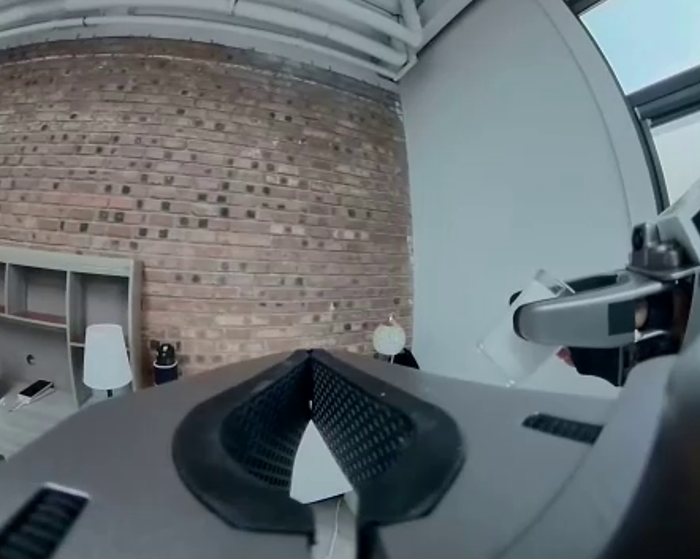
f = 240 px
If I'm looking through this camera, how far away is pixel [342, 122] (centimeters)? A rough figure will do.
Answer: 116 cm.
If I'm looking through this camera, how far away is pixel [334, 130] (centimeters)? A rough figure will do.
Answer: 114 cm.
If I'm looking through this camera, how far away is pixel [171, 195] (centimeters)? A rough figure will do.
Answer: 77 cm.
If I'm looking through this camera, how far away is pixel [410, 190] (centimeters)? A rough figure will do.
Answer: 141 cm.
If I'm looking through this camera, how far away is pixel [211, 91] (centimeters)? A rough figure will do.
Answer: 79 cm.
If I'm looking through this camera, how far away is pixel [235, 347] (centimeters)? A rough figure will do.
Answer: 94 cm.
